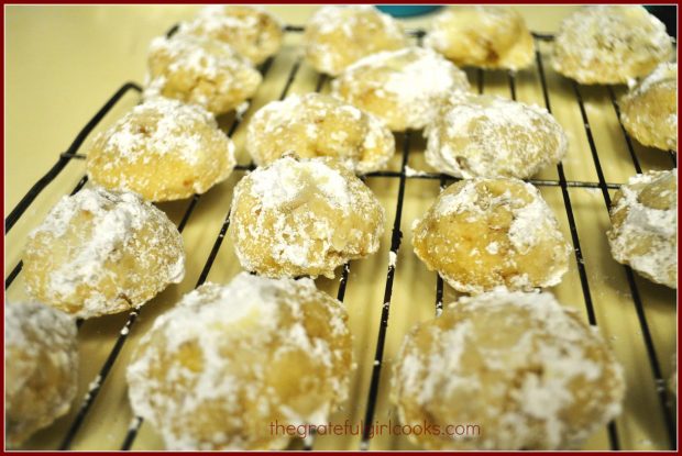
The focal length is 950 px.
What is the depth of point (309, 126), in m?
0.265
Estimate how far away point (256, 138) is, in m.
0.273
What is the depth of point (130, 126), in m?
0.263
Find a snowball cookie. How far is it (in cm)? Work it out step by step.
Location: (102, 254)
Opposite edges: (23, 266), (182, 241)
Size in the image = sqrt((182 - 23)^2 + (266 - 241)^2) = 161 px
Actual size: about 3.8 cm
Depth = focal length * actual size / size in the image = 950 * 3.8 / 161 = 22.4 cm
